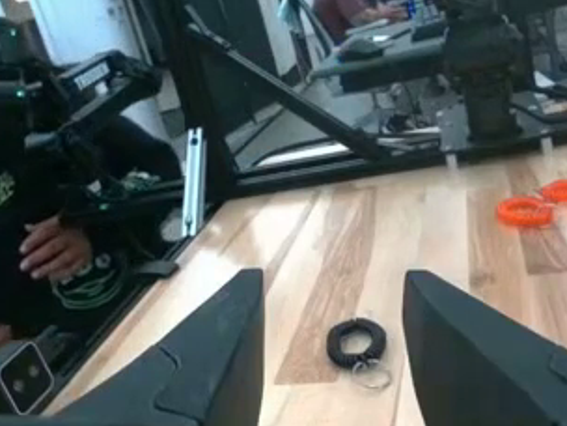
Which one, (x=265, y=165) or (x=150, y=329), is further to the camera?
(x=265, y=165)

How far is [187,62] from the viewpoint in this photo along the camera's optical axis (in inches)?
29.62

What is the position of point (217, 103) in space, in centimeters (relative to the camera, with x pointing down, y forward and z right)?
(-14.3, 78.7, -8.7)

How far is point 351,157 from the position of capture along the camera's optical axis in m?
0.80

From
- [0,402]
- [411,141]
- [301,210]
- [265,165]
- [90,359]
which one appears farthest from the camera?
[265,165]

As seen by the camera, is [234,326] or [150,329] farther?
[150,329]

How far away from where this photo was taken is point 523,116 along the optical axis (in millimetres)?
722

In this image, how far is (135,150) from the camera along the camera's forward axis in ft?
2.90

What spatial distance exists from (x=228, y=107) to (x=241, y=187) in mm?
110

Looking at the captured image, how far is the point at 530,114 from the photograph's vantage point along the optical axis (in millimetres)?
712

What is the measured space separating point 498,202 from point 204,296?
0.30 m

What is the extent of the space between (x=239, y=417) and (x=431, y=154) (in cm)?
69.0

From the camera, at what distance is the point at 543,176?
2.028 ft

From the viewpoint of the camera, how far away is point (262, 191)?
0.81 m

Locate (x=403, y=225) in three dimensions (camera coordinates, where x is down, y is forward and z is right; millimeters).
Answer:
(11, 603, 119)

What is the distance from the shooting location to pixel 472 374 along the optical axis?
77mm

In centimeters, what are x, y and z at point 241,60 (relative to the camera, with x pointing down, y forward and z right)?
(-19.0, 75.0, -5.2)

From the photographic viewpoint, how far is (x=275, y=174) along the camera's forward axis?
0.82 metres

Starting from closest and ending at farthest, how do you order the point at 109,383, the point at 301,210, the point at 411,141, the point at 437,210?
the point at 109,383, the point at 437,210, the point at 301,210, the point at 411,141

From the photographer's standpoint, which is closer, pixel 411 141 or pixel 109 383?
pixel 109 383

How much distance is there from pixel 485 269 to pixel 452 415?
0.42 m

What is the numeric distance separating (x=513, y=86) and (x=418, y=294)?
71.2 centimetres

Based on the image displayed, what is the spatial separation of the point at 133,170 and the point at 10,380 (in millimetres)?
460
